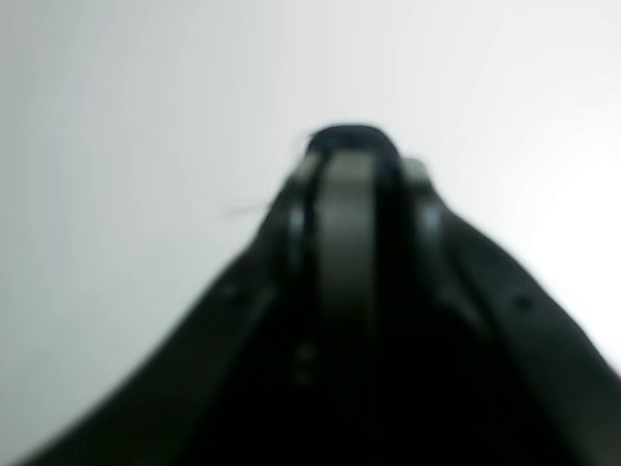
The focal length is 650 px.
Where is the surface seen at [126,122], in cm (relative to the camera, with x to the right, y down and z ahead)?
(-6.3, -3.8, 23.4)

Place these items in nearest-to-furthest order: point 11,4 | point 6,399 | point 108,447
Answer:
point 108,447, point 6,399, point 11,4

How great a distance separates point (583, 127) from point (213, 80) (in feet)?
0.416

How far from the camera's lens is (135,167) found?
22.4 cm

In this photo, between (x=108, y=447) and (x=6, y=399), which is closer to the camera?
(x=108, y=447)

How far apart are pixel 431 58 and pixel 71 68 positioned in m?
0.132

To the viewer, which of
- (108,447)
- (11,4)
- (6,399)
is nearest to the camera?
(108,447)

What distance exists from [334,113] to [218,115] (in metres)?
0.040

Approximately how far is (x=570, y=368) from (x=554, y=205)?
0.422ft

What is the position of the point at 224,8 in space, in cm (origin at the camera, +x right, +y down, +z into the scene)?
(-3.1, -8.4, 25.1)

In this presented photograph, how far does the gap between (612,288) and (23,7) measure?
9.56 inches

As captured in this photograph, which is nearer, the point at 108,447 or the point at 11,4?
the point at 108,447

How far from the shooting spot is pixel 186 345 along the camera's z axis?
0.255ft

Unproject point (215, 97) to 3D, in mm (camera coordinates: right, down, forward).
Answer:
(-32, -47, 232)

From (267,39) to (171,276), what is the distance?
95mm

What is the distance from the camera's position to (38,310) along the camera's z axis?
20.5 centimetres

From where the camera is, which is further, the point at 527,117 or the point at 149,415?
the point at 527,117

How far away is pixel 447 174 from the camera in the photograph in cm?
19.9

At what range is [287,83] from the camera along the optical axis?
0.228m

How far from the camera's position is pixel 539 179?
191mm

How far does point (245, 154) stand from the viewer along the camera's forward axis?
0.713 ft

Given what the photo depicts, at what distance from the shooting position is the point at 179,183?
21.7 cm

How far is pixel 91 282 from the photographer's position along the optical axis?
0.206m
